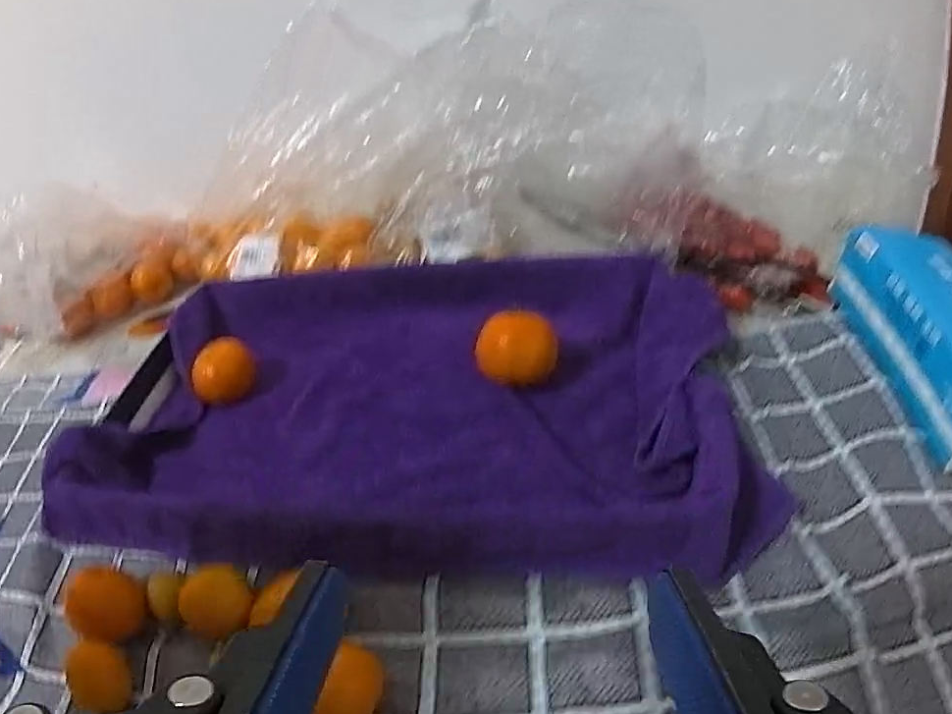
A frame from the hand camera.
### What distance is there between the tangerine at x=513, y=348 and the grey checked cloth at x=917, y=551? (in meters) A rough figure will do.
0.22 m

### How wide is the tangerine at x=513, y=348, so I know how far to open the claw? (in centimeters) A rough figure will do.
4 cm

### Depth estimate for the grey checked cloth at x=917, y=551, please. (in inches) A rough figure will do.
8 in

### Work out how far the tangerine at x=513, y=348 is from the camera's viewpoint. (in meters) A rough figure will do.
0.31 m

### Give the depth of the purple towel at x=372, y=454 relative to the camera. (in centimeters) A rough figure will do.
30 cm

